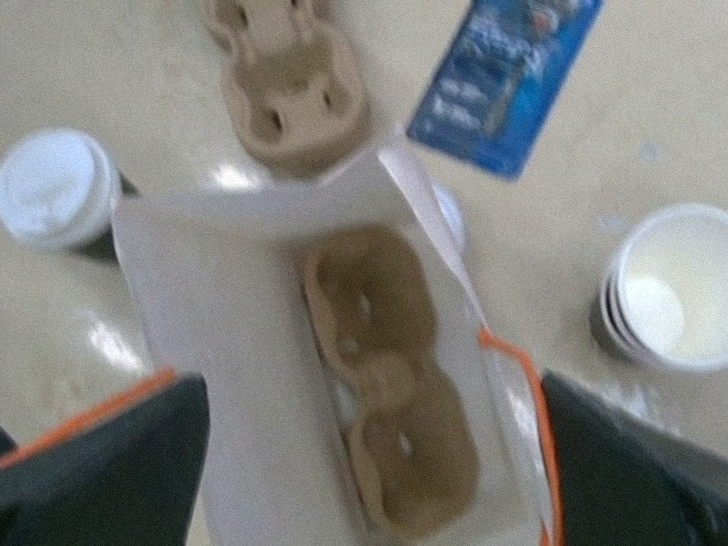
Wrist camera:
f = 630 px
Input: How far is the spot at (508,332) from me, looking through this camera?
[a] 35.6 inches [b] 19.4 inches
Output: [b]
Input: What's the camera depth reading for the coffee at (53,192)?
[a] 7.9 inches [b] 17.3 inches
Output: [b]
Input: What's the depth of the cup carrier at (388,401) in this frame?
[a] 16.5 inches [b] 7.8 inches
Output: [a]
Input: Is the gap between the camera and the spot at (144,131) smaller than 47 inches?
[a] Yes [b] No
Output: [a]
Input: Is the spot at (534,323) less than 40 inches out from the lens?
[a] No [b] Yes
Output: [b]
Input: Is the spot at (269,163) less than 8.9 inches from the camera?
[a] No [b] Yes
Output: [a]
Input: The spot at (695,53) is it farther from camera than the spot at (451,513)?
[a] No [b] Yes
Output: [b]
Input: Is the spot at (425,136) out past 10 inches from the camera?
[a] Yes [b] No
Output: [a]
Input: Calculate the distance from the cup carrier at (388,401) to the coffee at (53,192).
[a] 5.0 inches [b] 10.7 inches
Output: [b]
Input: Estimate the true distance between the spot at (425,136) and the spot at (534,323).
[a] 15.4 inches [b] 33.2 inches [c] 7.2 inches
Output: [c]
